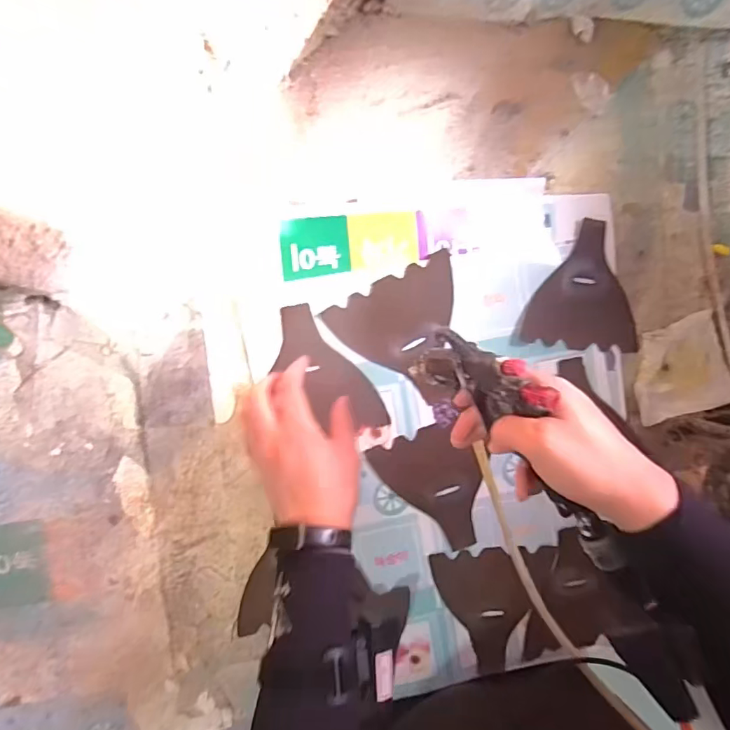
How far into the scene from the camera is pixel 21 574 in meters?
0.491

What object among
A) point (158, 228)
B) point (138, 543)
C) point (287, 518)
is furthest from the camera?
point (138, 543)

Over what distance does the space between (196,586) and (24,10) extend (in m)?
0.484

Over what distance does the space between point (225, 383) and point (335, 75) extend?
32.4cm

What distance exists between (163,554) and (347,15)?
565mm

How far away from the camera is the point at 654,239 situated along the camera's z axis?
548 millimetres

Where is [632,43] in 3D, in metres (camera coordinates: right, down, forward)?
(0.286, -0.343, 0.529)

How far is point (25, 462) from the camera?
48.3 centimetres

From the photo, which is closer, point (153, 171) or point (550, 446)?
point (550, 446)

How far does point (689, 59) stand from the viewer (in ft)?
1.742

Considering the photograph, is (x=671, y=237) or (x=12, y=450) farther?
(x=671, y=237)

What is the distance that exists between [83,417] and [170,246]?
0.192m

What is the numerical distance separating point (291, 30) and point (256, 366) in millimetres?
304

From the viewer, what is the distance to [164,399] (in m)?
0.490

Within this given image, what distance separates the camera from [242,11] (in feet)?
1.222

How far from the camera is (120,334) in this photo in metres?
0.478

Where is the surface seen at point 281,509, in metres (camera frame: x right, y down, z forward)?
(-0.066, 0.116, 0.395)

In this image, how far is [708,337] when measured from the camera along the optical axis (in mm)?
554

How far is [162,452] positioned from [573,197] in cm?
50.3

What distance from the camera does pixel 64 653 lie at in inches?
19.64

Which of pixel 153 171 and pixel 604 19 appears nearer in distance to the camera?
pixel 153 171

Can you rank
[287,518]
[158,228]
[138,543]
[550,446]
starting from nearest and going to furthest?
1. [550,446]
2. [287,518]
3. [158,228]
4. [138,543]

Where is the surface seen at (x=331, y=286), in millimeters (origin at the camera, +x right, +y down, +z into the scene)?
(-33, -79, 496)
